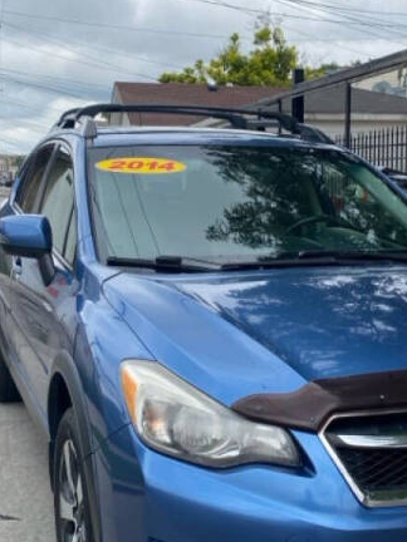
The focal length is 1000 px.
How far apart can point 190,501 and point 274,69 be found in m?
47.0

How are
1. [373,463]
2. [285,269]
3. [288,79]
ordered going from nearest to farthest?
[373,463]
[285,269]
[288,79]

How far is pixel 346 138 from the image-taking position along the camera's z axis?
14.7m

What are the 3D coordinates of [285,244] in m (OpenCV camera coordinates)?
(0.34, -0.11, 4.05)

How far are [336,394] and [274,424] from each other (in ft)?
0.62

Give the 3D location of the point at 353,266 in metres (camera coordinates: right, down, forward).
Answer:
(0.58, -0.02, 3.86)

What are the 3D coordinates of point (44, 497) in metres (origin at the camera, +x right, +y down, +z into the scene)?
(-0.76, 1.09, 4.87)

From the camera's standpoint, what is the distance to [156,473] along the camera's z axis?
2.72m

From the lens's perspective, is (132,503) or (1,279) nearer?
(132,503)

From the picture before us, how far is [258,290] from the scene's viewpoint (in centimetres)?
346

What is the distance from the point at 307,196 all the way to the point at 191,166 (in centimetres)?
53

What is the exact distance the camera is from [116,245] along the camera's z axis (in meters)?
3.96

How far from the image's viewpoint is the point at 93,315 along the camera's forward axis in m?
3.43

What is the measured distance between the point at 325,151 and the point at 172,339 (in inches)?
83.0

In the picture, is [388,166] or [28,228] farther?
[388,166]

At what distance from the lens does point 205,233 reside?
4080 millimetres

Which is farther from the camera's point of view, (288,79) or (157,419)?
(288,79)

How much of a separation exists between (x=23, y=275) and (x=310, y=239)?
5.01 ft

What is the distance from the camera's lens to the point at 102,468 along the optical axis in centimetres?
298

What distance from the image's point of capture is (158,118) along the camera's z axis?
36.2 metres

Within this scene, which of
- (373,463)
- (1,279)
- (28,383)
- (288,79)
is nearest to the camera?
(373,463)

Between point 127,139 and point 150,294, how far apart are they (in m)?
1.41

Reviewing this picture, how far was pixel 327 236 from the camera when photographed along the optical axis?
4199mm
